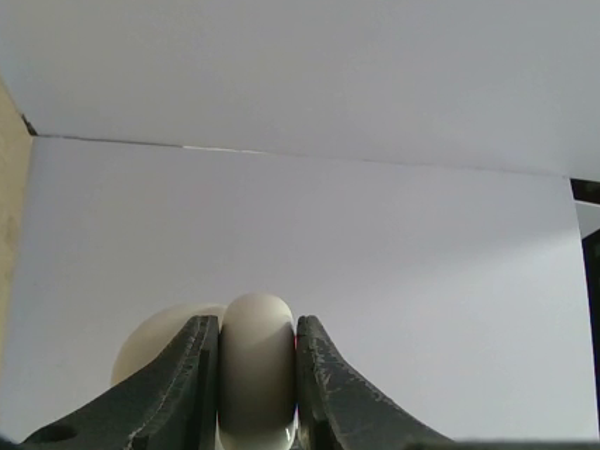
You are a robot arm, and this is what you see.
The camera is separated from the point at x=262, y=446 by 0.128 meters.
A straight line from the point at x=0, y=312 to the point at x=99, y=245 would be 0.162 meters long.
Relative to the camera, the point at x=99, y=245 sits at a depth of 0.787 meters.
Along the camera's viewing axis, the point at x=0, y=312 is 0.677 meters out.
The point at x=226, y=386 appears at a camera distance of 0.128 meters.
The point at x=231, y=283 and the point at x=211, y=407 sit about 0.705 meters from each other.
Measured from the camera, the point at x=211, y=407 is 0.116 meters away.
